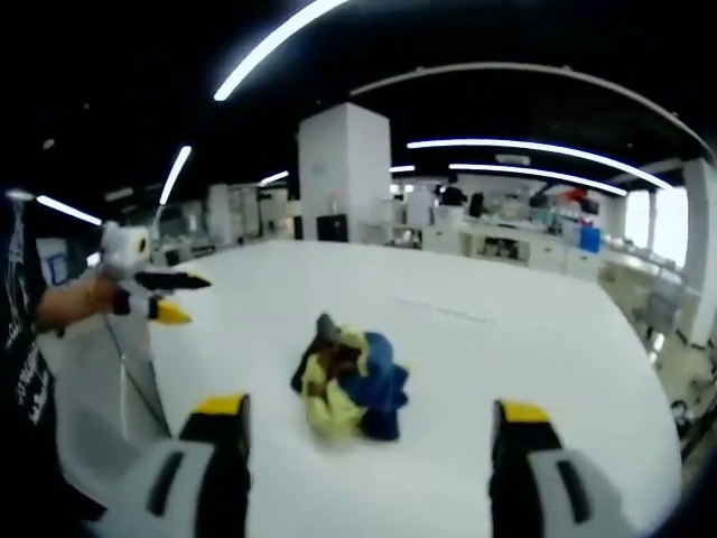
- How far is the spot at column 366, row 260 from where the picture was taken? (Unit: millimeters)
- 1025 mm, roughly.
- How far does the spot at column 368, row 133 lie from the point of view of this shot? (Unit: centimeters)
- Around 281.8 cm.
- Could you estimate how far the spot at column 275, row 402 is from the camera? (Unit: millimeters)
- Estimated at 283 mm.
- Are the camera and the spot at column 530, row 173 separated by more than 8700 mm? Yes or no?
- no
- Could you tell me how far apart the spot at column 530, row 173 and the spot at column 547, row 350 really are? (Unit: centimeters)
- About 683.6 cm, straight-line.
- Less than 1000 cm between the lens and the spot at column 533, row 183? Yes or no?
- yes
